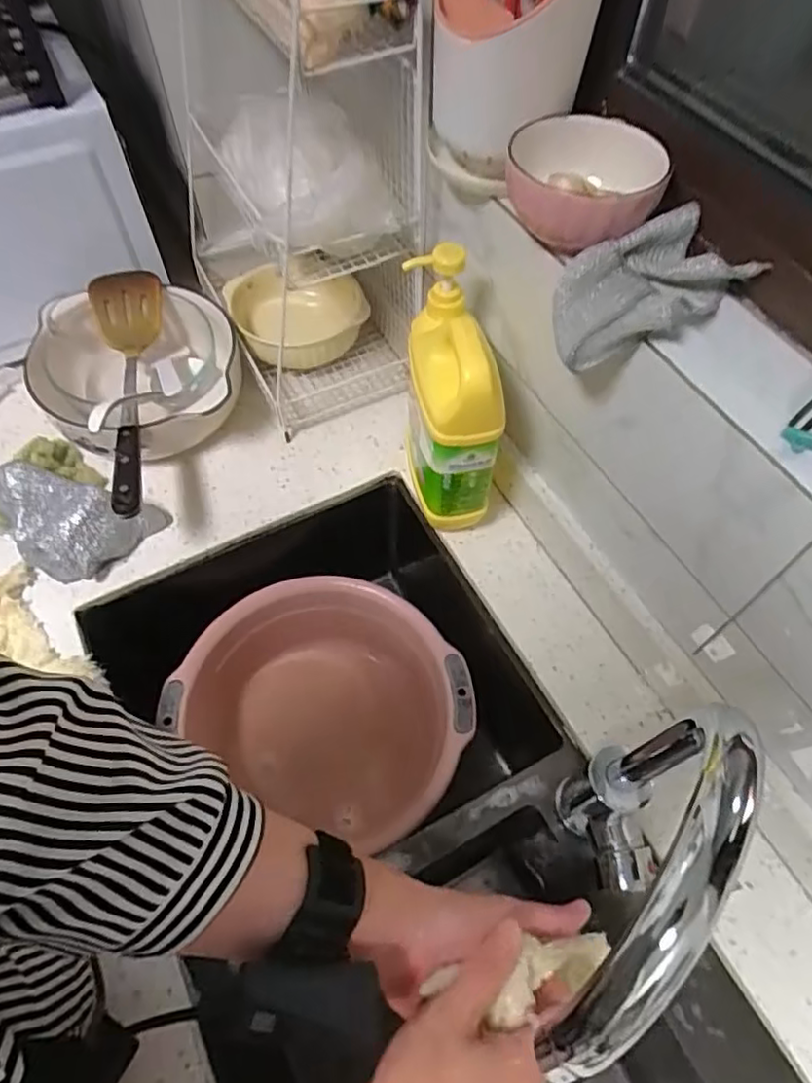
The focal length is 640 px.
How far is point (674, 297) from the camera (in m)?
0.424
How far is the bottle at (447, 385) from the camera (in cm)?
59.6
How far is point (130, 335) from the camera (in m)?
0.650
